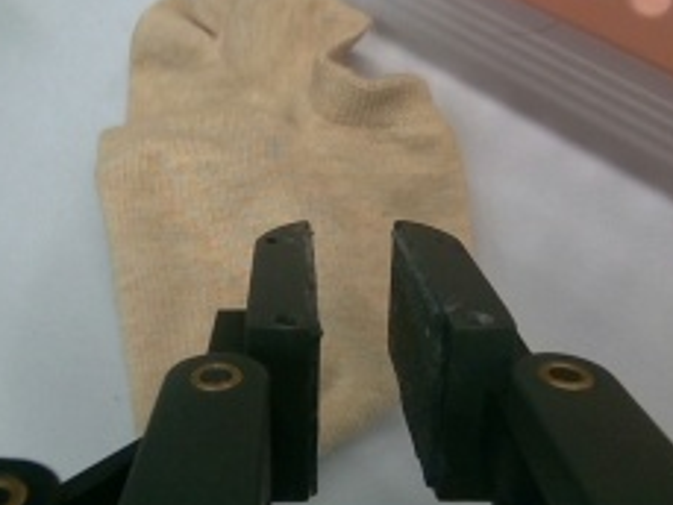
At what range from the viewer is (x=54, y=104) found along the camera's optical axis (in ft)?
0.62

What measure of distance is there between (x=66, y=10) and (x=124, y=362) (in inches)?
4.70

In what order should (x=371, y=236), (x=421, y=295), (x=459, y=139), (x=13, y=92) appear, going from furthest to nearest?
(x=13, y=92)
(x=459, y=139)
(x=371, y=236)
(x=421, y=295)

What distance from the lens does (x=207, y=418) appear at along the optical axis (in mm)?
63

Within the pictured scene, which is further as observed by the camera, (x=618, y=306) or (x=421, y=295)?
(x=618, y=306)

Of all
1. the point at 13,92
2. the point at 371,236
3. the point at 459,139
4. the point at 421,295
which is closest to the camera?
the point at 421,295

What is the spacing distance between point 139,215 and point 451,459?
0.343 feet

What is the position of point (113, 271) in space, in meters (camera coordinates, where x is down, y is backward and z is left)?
(0.005, -0.166, 0.060)

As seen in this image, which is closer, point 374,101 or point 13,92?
point 374,101

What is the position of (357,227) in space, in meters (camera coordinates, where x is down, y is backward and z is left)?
(-0.006, -0.142, -0.004)

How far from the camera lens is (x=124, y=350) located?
15.5cm

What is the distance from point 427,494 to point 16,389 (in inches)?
4.13

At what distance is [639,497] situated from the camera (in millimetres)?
54

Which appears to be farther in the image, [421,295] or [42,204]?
[42,204]

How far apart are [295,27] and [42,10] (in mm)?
90

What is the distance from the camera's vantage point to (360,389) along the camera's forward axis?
135mm

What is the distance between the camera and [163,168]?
6.11 inches

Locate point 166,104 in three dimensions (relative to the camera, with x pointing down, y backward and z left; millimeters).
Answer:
(-42, -176, 48)

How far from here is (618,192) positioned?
0.512 feet

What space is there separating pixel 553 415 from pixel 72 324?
0.13 meters

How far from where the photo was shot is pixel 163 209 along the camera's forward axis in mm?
152

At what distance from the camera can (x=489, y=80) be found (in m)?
0.17
